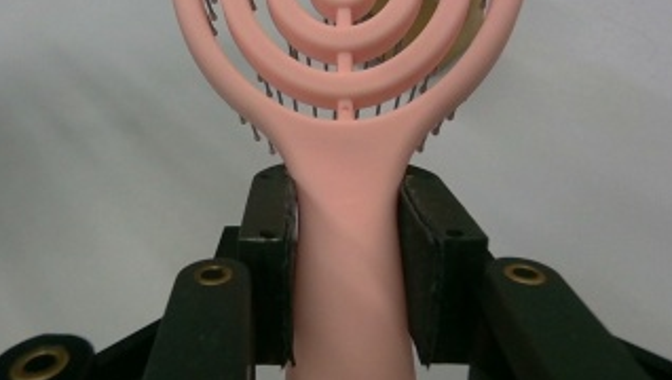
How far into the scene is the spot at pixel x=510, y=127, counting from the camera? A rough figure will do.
Approx. 25 cm

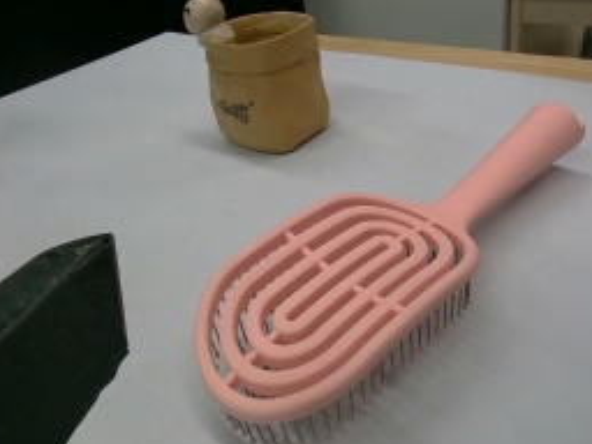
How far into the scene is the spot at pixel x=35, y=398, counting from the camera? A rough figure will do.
Approx. 7 cm

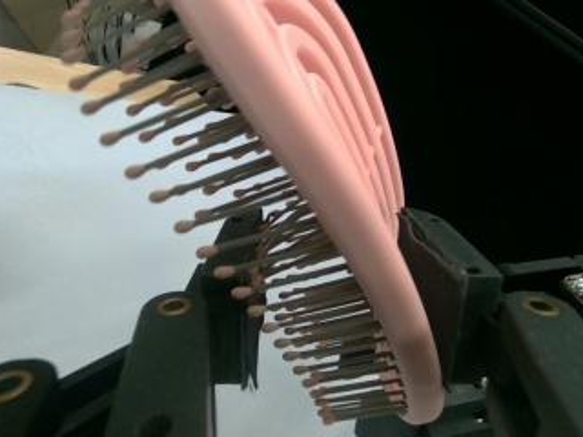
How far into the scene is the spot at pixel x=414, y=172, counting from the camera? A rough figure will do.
Approx. 108 cm

